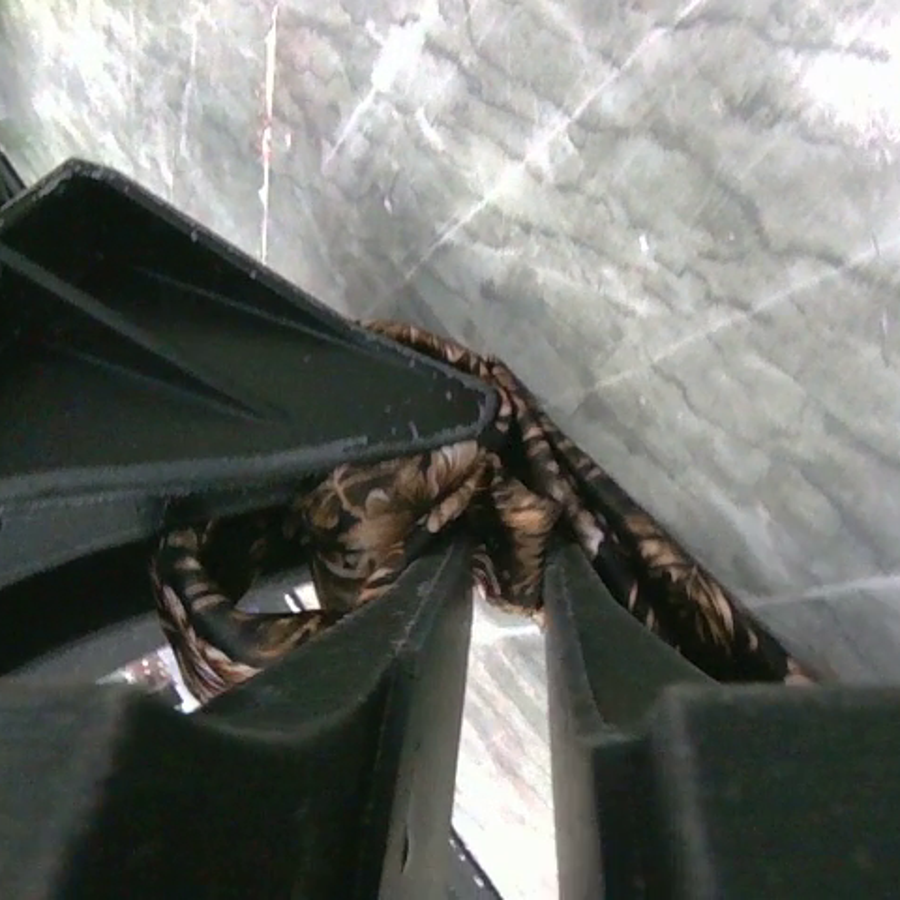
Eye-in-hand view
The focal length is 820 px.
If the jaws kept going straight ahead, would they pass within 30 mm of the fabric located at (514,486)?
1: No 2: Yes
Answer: 2
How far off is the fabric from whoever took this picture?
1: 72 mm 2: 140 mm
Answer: 2
